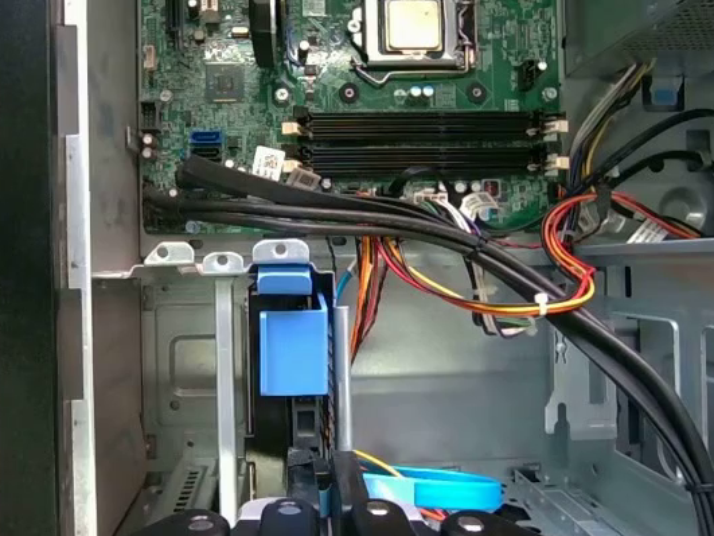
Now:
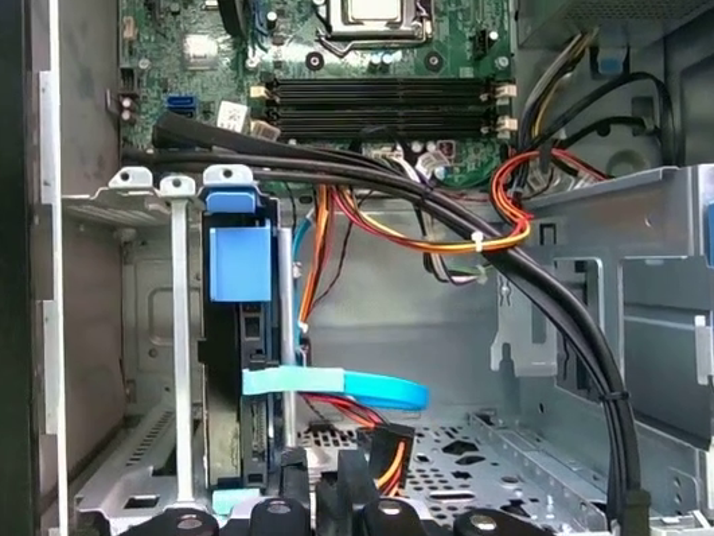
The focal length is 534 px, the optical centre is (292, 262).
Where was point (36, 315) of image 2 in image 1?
[65, 418]
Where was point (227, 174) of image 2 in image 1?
[280, 250]
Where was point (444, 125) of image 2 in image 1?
[489, 163]
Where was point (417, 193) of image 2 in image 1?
[469, 245]
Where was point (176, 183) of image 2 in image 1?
[222, 260]
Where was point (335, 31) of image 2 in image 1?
[372, 61]
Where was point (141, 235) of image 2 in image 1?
[162, 279]
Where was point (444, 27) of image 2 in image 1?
[487, 56]
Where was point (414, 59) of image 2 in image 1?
[456, 91]
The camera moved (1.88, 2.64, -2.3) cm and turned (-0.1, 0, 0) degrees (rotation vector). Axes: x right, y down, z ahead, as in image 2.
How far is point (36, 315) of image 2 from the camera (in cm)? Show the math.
In image 1: (65, 418)
Lens distortion: small
Without the rotation = (65, 418) rotated by (0.1, 0, 0) degrees = (65, 417)
Parallax in y = 417 − 315 = 102 px
Pixels from centre = 417 − 262 = 155 px
Depth = (focal length × move down − pixels from centre × move ahead) / parallax = (534 × 2.64 − 155 × (-2.3)) / 102 = (1409.76 − (-356.5)) / 102 = 1766.26 / 102 = 17.3 cm
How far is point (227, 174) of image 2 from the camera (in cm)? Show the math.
In image 1: (280, 250)
Lens distortion: small
Without the rotation = (280, 250) rotated by (0.1, 0, 0) degrees = (280, 249)
Parallax in y = 249 − 174 = 75 px
Pixels from centre = 249 − 262 = -13 px
Depth = (focal length × move down − pixels from centre × move ahead) / parallax = (534 × 2.64 − (-13) × (-2.3)) / 75 = (1409.76 − 29.9) / 75 = 1379.86 / 75 = 18.4 cm
